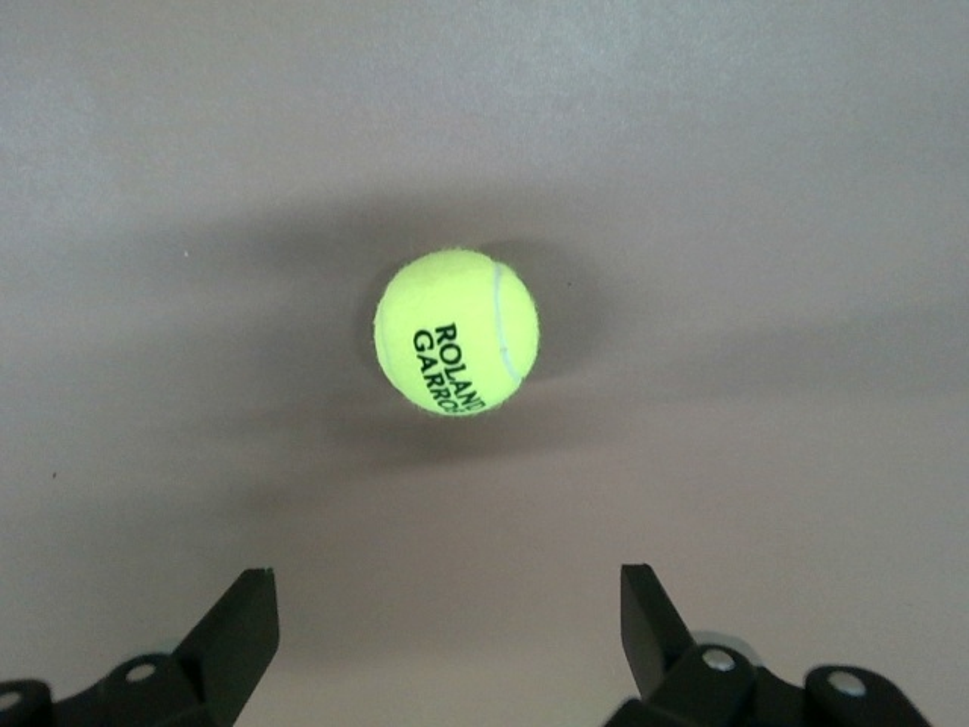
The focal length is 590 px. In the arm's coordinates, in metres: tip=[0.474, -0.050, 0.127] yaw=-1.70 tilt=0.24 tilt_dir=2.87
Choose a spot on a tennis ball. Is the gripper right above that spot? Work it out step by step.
Tennis ball: at (456, 321)
Where the gripper would land: (472, 390)
Gap right in the picture ≈ -0.002 m
Gap up in the picture ≈ 0.050 m
Picture right, in the arm's axes = (cos(yaw), sin(yaw)) = (cos(-1.70), sin(-1.70)) = (-0.129, -0.992)
Picture up, in the arm's axes = (-sin(yaw), cos(yaw)) = (0.992, -0.129)
Move = gap right * picture right + gap up * picture up = -0.002 * (-0.129, -0.992) + 0.050 * (0.992, -0.129) = (0.050, -0.004) m
Goal = tip + move = (0.474, -0.050) + (0.050, -0.004) = (0.524, -0.054) m
Length of the move = sqrt(0.050^2 + (-0.004)^2) = 0.050 m
Lined up (within 0.02 m)? 0.050 >= 0.02, so no
